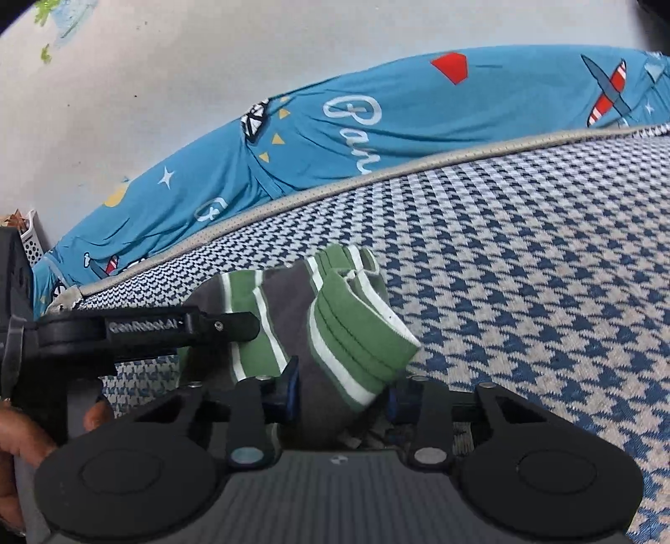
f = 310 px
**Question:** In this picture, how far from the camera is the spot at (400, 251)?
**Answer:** 10.7 in.

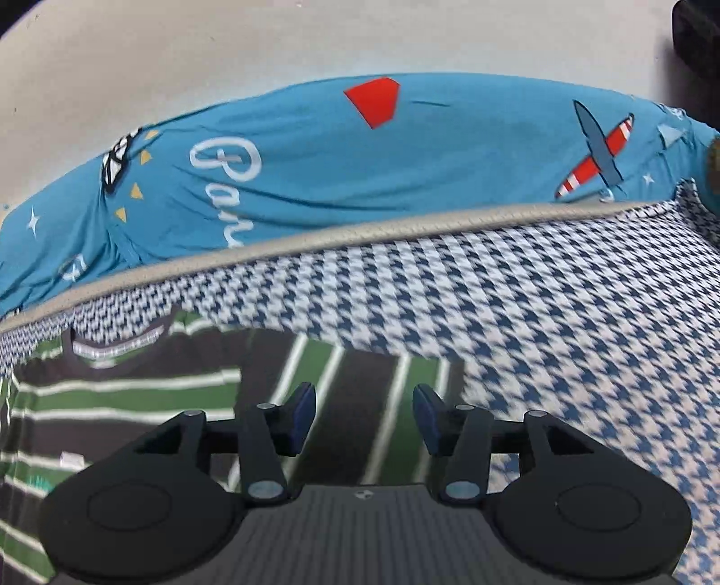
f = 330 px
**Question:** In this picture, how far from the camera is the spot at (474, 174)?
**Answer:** 13.3 in.

